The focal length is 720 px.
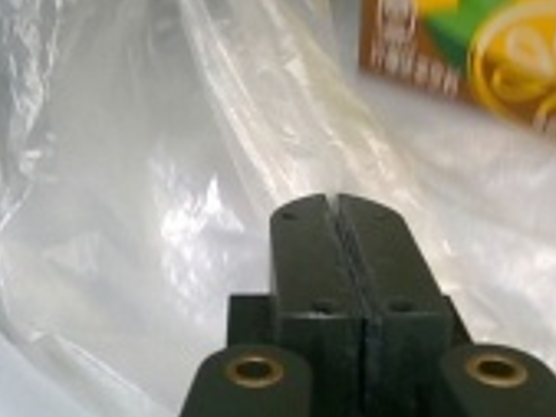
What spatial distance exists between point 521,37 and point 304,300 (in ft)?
0.26

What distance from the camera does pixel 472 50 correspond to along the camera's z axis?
0.456 ft

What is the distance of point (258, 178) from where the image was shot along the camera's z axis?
123 mm

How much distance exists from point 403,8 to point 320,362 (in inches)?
3.41

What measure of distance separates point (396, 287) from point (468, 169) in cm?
6.8

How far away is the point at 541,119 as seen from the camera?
142 mm

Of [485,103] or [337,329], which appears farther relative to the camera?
[485,103]

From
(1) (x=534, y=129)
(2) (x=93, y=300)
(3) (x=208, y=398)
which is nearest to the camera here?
(3) (x=208, y=398)

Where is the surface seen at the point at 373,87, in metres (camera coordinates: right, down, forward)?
(0.021, -0.027, 0.158)

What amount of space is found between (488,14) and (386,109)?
0.03 meters

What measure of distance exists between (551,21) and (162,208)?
0.08 meters

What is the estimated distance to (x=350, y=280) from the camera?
84 mm

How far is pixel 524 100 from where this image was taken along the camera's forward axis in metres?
0.14

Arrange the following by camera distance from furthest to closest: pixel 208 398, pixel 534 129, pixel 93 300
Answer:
pixel 534 129 > pixel 93 300 > pixel 208 398

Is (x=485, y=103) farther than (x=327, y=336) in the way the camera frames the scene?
Yes

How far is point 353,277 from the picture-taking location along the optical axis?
85mm

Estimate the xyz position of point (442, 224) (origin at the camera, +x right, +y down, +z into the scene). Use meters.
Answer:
(0.030, 0.003, 0.131)

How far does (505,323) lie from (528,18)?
0.177ft

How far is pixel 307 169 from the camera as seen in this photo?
121mm

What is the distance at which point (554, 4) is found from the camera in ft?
0.40

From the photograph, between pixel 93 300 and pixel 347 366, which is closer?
pixel 347 366

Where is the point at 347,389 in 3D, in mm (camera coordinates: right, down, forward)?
(8, 20, 78)

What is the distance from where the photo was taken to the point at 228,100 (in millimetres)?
132
